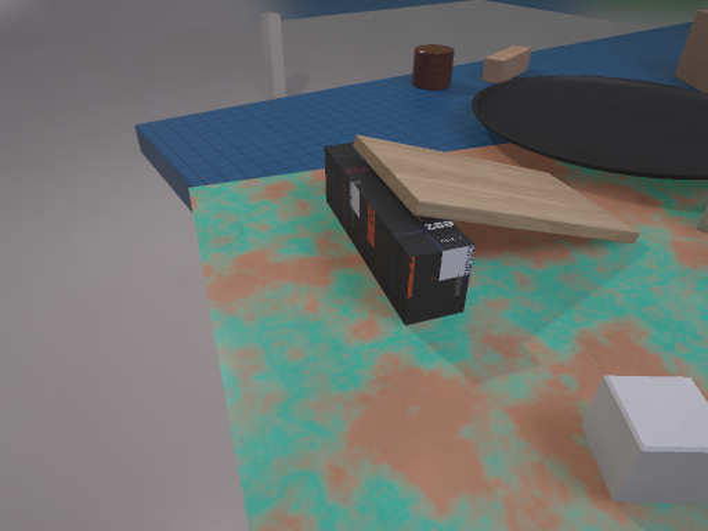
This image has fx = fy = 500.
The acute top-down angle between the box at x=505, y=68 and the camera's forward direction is 37 degrees.
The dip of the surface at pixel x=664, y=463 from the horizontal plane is 90 degrees.
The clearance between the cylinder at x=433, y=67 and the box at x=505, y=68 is 43 millimeters.
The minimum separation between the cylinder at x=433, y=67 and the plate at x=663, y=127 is 66 millimeters.
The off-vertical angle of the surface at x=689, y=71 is 0 degrees.
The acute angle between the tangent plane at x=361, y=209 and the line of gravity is 0 degrees.
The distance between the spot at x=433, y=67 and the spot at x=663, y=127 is 238 millimeters.
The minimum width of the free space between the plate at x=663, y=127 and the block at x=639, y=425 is 209 millimeters.
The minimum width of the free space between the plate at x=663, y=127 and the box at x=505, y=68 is 48 millimeters.
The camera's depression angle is 35 degrees.
